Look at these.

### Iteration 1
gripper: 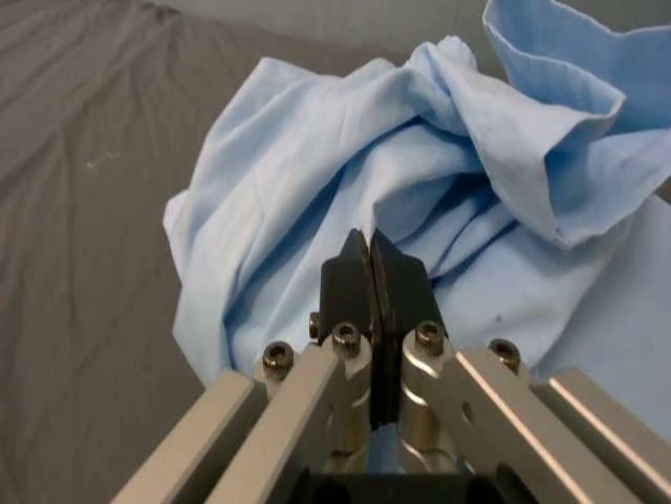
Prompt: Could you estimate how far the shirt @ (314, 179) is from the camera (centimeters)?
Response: 15.5 cm

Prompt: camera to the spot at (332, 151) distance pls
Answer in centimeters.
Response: 15.4 cm

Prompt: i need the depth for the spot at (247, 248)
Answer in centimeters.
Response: 16.5 cm


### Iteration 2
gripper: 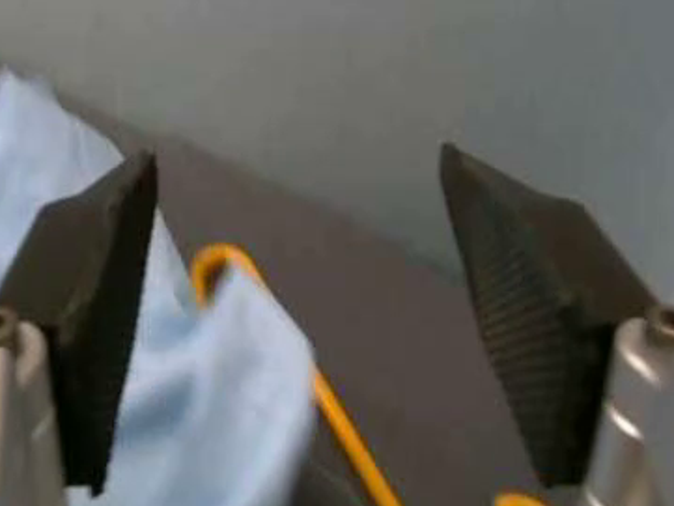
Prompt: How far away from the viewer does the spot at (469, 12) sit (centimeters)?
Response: 46.7 cm

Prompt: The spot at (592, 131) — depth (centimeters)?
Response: 46.6 cm

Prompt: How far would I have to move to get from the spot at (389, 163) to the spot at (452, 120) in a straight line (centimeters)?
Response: 6.5 cm

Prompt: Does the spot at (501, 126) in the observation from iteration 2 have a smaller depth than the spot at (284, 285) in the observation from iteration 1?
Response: no

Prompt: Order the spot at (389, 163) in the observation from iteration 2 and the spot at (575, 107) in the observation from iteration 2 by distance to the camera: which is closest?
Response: the spot at (575, 107) in the observation from iteration 2


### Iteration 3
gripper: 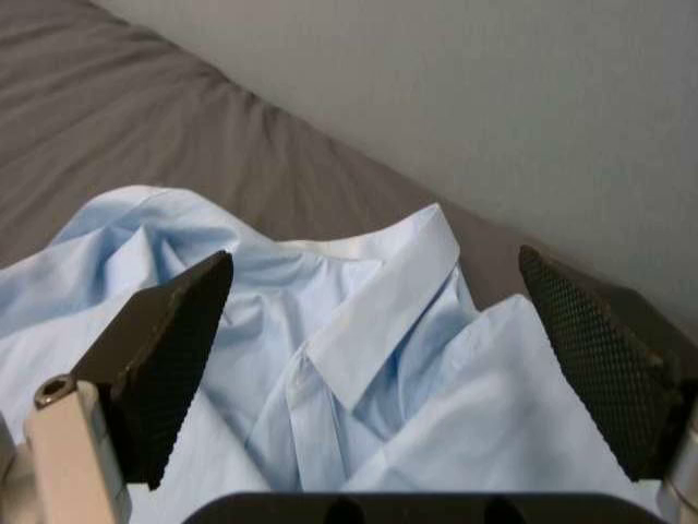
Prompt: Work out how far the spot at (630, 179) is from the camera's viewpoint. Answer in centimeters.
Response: 32.3 cm

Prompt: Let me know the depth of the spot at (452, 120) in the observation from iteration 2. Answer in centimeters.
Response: 50.4 cm

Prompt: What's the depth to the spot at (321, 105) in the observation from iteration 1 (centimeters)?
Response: 16.6 cm

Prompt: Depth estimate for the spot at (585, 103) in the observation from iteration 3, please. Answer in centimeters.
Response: 31.7 cm

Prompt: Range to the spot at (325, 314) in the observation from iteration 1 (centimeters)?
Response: 10.3 cm

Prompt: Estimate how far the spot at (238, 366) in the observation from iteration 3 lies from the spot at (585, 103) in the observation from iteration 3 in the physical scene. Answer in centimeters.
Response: 34.6 cm

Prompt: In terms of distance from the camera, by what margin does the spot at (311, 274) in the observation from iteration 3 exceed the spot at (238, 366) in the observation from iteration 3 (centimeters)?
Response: 4.9 cm

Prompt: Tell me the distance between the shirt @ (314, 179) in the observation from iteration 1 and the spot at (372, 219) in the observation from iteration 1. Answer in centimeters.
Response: 3.3 cm

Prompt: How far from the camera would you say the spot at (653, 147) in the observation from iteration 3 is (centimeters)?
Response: 30.3 cm

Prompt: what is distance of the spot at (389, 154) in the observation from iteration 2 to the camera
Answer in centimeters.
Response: 54.0 cm

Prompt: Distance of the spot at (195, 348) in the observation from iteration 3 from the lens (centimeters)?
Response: 9.4 cm

